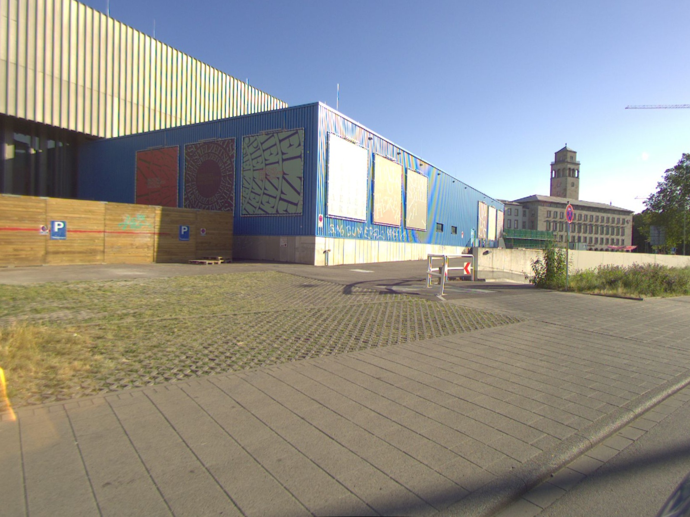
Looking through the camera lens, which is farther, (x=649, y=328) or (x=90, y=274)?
(x=90, y=274)

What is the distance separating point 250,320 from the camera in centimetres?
701

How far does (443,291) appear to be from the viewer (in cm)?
1265

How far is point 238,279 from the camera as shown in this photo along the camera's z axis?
1344cm

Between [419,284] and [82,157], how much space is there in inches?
1184

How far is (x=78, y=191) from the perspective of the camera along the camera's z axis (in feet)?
110

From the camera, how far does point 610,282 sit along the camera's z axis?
46.6 ft

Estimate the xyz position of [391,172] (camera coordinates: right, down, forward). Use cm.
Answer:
(322, -574, 2930)

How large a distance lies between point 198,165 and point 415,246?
16679 millimetres

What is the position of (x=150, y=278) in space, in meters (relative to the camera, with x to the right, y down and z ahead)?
(-5.77, 0.57, 13.02)

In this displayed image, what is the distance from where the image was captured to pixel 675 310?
10111 mm

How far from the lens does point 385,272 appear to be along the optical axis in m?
20.2

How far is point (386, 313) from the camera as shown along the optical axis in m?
8.35

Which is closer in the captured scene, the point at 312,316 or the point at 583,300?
the point at 312,316

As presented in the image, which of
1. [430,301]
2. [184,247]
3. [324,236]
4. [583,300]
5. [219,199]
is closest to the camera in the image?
[430,301]

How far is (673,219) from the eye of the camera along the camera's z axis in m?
76.9

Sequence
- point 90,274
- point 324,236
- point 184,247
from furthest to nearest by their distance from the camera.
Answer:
point 324,236 > point 184,247 > point 90,274

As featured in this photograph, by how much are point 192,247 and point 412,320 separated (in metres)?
15.8

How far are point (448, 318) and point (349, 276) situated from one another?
344 inches

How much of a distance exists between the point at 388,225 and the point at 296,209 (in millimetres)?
8719

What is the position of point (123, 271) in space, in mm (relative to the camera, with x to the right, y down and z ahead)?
(-7563, 413, 15063)

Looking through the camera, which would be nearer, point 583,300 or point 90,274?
point 583,300

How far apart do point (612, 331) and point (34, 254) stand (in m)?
18.7
